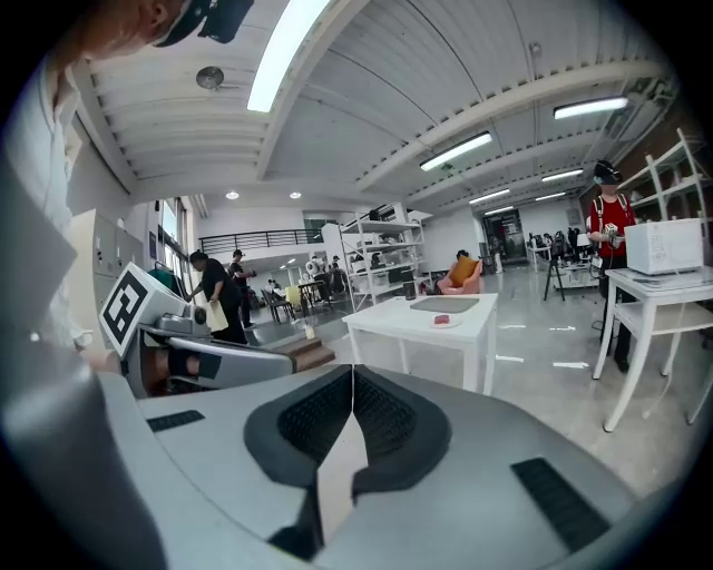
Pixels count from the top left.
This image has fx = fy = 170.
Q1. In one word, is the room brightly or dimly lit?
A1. Brightly

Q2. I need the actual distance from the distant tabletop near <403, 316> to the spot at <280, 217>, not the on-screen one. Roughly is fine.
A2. 826 cm.

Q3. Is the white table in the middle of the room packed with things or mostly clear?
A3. The white table is mostly clear, with just a few items on it.

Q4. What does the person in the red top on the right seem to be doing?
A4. Standing and handling a device

